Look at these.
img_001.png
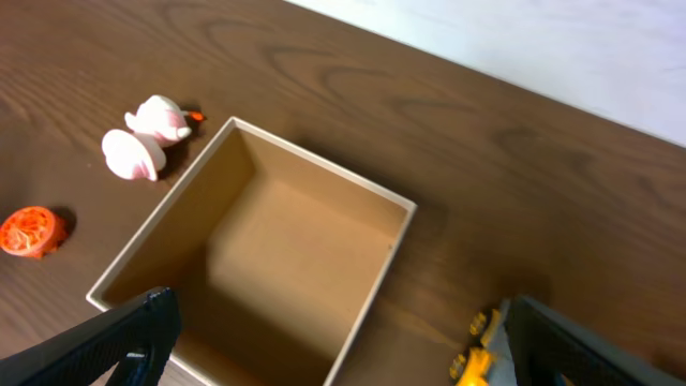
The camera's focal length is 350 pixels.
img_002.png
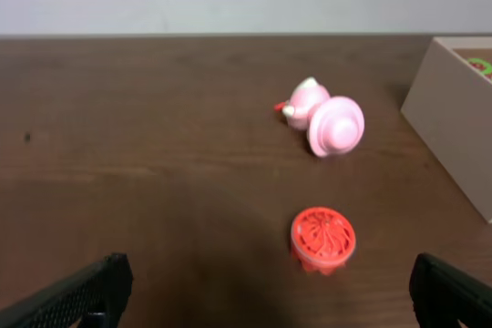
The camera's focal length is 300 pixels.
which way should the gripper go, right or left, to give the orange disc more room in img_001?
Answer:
right
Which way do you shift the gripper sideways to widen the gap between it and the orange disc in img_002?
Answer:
left
